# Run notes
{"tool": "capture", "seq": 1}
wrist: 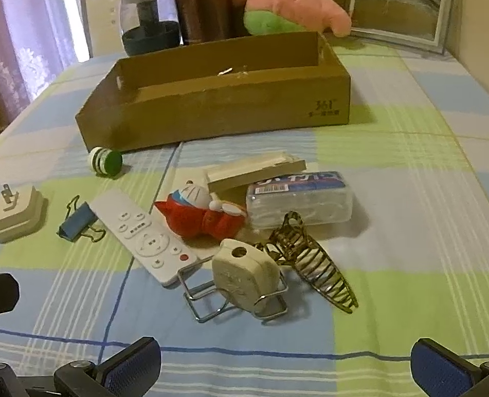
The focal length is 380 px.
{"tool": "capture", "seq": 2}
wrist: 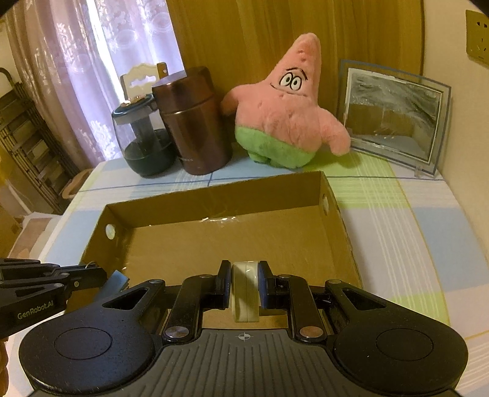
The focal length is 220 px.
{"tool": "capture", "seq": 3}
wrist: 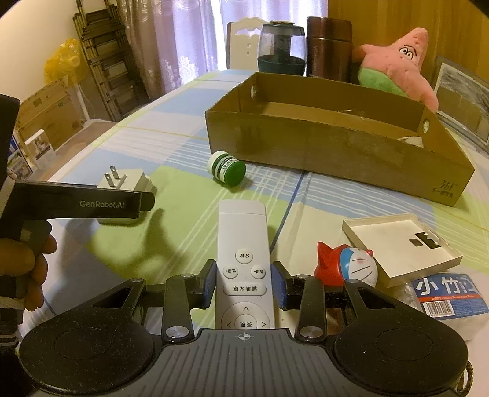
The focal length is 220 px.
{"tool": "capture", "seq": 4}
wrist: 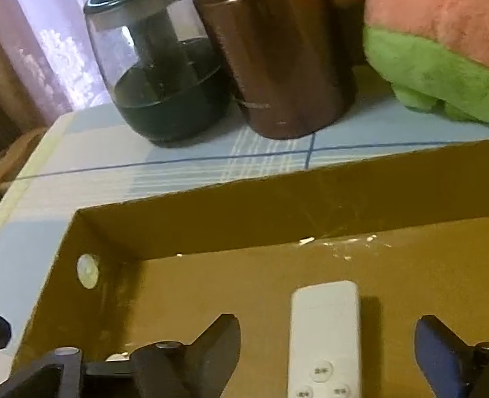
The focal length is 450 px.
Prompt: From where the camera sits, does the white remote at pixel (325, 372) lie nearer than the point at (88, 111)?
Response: Yep

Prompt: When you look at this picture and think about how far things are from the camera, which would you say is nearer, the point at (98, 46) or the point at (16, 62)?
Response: The point at (98, 46)

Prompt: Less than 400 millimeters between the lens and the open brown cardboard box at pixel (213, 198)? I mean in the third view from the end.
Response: Yep

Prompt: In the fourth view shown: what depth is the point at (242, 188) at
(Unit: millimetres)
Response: 280 millimeters

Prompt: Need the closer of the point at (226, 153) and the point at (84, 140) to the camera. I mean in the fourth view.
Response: The point at (226, 153)

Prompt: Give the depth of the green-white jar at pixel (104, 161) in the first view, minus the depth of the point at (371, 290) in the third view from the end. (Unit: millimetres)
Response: 198 millimeters

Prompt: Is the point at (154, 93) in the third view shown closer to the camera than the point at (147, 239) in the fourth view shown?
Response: Nope

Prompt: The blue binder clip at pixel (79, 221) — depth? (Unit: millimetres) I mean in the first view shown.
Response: 367 millimeters

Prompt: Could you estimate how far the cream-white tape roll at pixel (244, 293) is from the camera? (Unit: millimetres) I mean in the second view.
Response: 115 millimeters

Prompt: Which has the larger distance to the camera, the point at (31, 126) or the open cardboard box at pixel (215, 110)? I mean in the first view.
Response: The point at (31, 126)

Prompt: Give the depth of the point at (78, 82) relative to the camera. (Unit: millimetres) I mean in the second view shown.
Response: 1088 millimeters

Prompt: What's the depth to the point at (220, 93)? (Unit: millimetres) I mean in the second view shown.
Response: 410 millimeters

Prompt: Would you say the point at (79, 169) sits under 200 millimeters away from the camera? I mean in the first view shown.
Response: Nope

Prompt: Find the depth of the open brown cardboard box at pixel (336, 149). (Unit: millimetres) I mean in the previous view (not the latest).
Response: 221 millimeters

